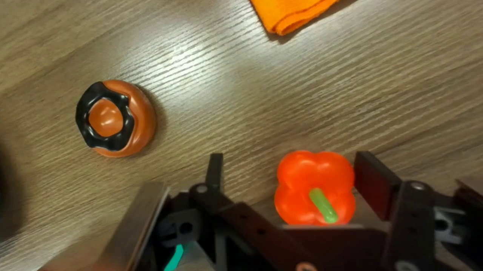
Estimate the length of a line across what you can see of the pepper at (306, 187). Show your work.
Real span ≈ 4.6 cm
Edges: (277, 186), (352, 189)
Apparent span = √((352 − 277)² + (189 − 186)²) = 75 px
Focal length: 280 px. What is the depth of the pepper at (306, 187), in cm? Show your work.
Distance from the camera = focal length × real span ÷ apparent span = 280 × 4.6 ÷ 75 = 17.2 cm
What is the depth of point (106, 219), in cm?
24.1
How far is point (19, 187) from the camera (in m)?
0.252
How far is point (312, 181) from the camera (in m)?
0.168
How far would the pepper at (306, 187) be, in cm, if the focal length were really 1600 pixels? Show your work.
Distance from the camera = focal length × real span ÷ apparent span = 1600 × 4.6 ÷ 75 = 98.1 cm
